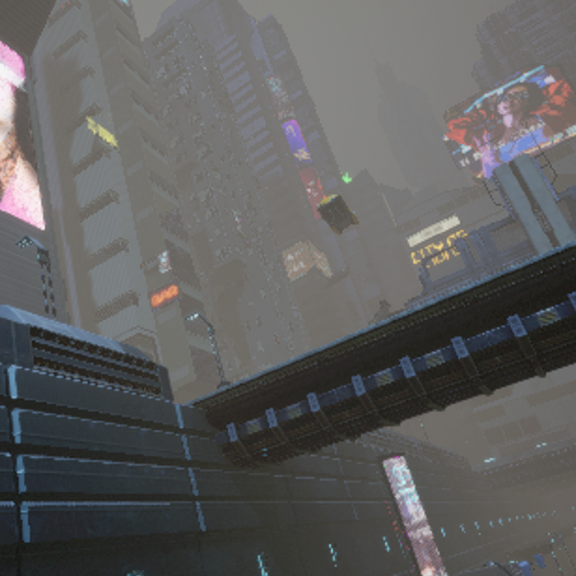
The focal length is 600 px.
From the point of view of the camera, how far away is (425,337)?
15900 millimetres

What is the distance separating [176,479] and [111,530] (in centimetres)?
308

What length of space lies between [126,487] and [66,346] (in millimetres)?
3726

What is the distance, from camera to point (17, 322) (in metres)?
12.8

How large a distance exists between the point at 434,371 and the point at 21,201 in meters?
29.1

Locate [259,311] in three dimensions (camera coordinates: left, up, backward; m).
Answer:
(3.85, -2.89, -72.24)

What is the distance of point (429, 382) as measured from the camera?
52.3 feet

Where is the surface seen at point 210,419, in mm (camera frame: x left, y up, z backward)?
(2398, -3989, -17736)

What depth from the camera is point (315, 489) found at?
22921mm

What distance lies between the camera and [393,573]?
91.6ft

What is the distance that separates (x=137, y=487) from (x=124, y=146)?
57.5 metres

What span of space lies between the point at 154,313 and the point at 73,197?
55.0 feet

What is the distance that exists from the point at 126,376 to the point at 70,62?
212ft

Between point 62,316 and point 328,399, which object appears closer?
point 328,399

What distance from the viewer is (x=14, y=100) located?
4108 centimetres

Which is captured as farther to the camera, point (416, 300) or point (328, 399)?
point (416, 300)

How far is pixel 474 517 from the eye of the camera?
161 feet

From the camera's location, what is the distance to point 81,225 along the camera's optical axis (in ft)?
198

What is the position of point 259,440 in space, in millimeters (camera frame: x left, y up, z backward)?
(923, -4488, -17460)

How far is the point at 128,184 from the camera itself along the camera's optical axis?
208 feet

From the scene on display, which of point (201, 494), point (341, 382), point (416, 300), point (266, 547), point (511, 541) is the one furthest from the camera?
point (511, 541)

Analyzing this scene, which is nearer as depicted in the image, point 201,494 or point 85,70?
point 201,494

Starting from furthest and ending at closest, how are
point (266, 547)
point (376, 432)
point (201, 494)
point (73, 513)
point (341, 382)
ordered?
1. point (376, 432)
2. point (266, 547)
3. point (341, 382)
4. point (201, 494)
5. point (73, 513)
